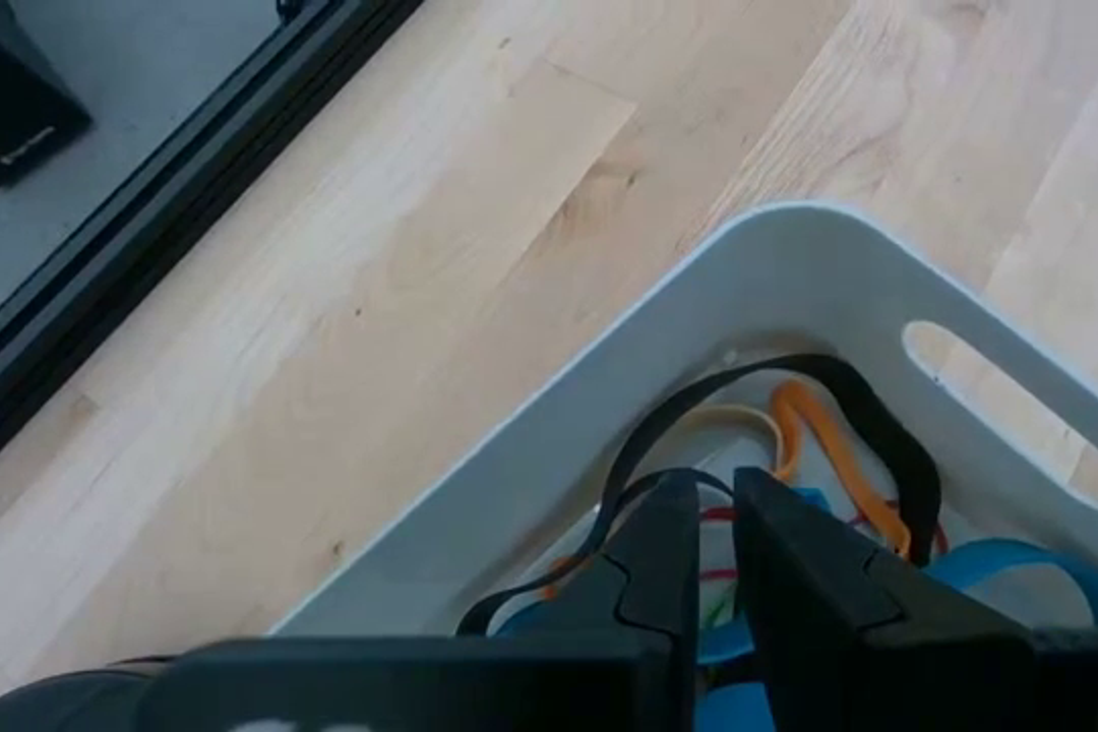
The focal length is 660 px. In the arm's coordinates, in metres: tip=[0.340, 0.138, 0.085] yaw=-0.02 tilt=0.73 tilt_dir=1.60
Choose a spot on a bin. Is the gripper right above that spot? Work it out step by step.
Bin: at (867, 285)
Going straight down, the gripper lands at: (698, 551)
Offset right in the image ~ 0.038 m
Offset up in the image ~ 0.050 m
Image right, in the arm's axes = (cos(yaw), sin(yaw)) = (cos(-0.02), sin(-0.02)) = (1.000, -0.020)
Image up, in the arm's axes = (-sin(yaw), cos(yaw)) = (0.020, 1.000)
Move = offset right * image right + offset up * image up = 0.038 * (1.000, -0.020) + 0.050 * (0.020, 1.000) = (0.039, 0.049) m
New position = tip + move = (0.340, 0.138) + (0.039, 0.049) = (0.379, 0.187) m
Distance to move = sqrt(0.039**2 + 0.049**2) = 0.063 m
Lined up (within 0.02 m)? 0.063 >= 0.02, so no
